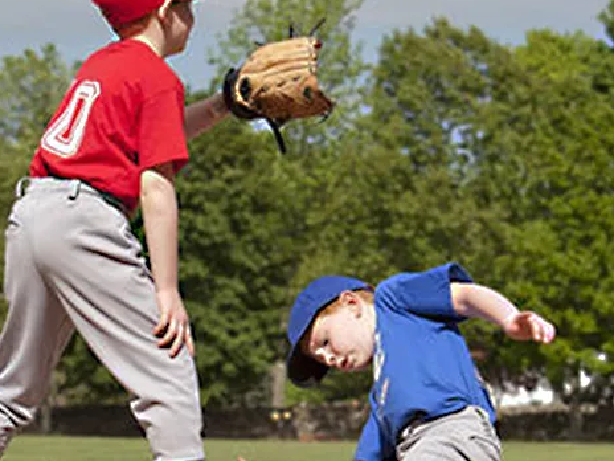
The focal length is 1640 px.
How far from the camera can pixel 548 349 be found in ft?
144

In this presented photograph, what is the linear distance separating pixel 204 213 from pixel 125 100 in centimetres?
4477

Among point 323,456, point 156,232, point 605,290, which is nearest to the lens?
point 156,232

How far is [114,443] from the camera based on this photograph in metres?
32.4

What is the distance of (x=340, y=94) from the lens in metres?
57.5

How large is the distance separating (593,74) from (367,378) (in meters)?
13.7

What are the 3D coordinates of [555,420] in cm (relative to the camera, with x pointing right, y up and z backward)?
(742, -568, -4868)

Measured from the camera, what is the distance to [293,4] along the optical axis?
59902mm

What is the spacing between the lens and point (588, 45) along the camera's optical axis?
6061cm

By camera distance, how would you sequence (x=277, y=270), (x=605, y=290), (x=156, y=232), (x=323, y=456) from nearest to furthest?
1. (x=156, y=232)
2. (x=323, y=456)
3. (x=605, y=290)
4. (x=277, y=270)

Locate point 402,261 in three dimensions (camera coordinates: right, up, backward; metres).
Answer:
(2.88, -0.93, -49.09)

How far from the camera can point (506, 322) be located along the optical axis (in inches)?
218

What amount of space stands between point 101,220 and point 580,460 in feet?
55.1

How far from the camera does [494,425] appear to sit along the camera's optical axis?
6.20 metres

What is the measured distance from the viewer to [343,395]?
69.1m

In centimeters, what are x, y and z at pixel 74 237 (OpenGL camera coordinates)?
(-81, -3, -576)

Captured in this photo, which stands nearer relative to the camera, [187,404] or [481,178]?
[187,404]

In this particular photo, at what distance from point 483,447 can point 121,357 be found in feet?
4.44

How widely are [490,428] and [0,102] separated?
60.0 metres

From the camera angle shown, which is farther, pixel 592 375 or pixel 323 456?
pixel 592 375

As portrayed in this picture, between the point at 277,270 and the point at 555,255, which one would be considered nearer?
the point at 555,255

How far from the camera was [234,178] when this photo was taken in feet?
167

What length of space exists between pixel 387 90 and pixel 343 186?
16.1 feet
